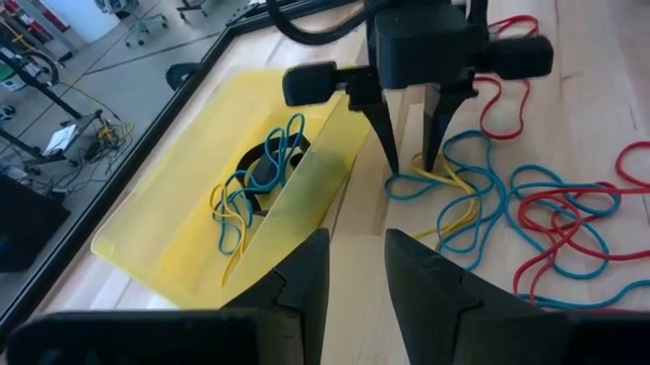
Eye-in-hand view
Q: how far away is the point at column 66, row 285 from the point at column 392, row 100
Give it in mm.
A: 446
Q: how far away is the point at column 606, row 37 from the point at column 232, row 133
Give it in mm.
A: 399
Q: how far away is the point at column 465, row 206 from the point at column 619, row 58
Give it in mm.
A: 190
Q: Depth check: which is nearer the camera, the point at column 465, row 206 or the point at column 606, row 37?
A: point at column 465, row 206
Q: Tell me the distance from the viewpoint to the point at column 392, row 100. Give it in mm.
A: 360
Q: please estimate depth for the point at column 66, row 285
Give it in mm.
A: 396
Q: Find the distance between the point at column 484, row 166 and the camera. Give it in mm.
A: 265
Q: depth check: the point at column 619, row 58 vs the point at column 232, row 133, which is farther
A: point at column 232, row 133
